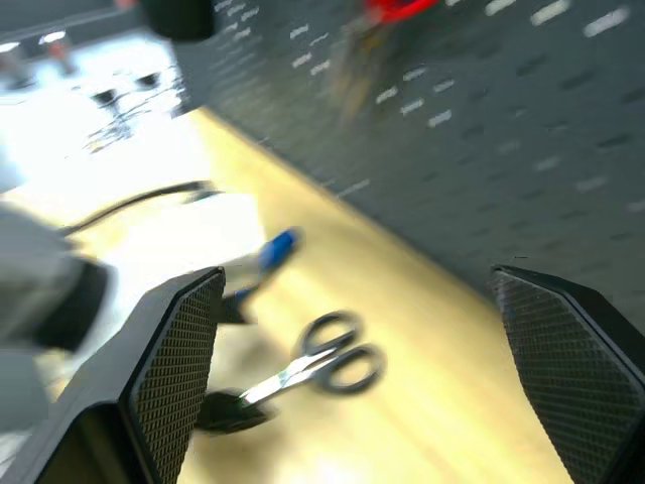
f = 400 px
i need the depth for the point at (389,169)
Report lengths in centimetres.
30.9 cm.
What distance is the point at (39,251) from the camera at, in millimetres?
165 mm.
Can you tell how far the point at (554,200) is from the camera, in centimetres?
21.8 cm.
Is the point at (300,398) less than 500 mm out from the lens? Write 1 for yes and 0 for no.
1
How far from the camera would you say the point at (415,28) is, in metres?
0.218 m.
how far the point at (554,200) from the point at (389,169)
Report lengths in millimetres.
122 mm.
